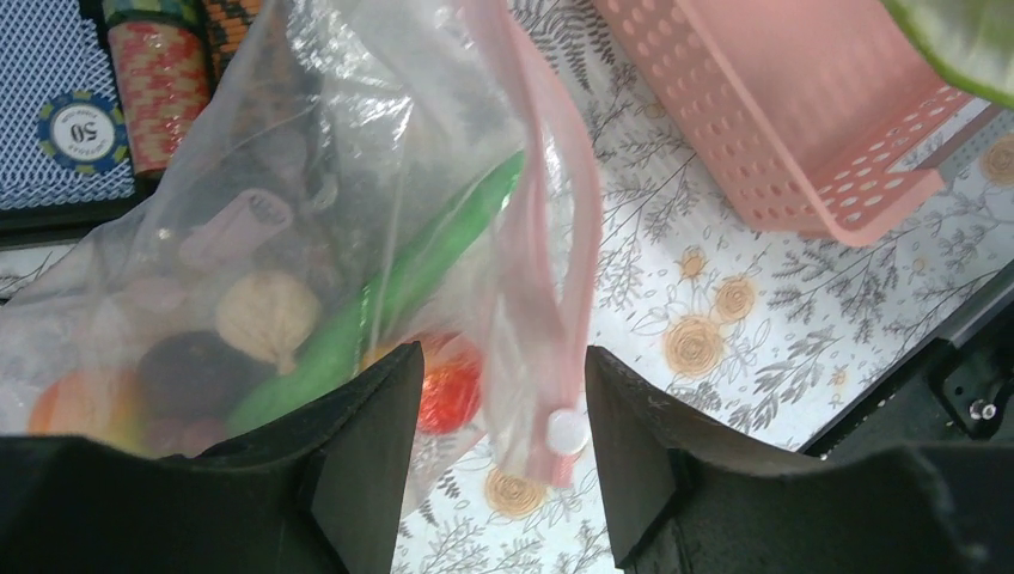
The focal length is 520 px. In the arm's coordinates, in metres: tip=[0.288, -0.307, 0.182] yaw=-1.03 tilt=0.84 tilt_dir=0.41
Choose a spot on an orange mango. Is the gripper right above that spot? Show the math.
Orange mango: at (90, 401)
Going straight down, the gripper lands at: (465, 312)
Offset right in the image ≈ -0.202 m
Offset up in the image ≈ -0.045 m
Image right, in the arm's axes = (cos(yaw), sin(yaw)) = (cos(-1.03), sin(-1.03)) = (0.515, -0.857)
Image up, in the arm's axes = (-sin(yaw), cos(yaw)) = (0.857, 0.515)
Move = offset right · image right + offset up · image up = -0.202 · (0.515, -0.857) + (-0.045) · (0.857, 0.515) = (-0.143, 0.150) m
Goal = tip + move = (0.288, -0.307) + (-0.143, 0.150) = (0.145, -0.157) m
Length of the move = √((-0.143)² + 0.150²) = 0.207 m
Lined up (within 0.02 m)? 0.207 ≥ 0.02, so no
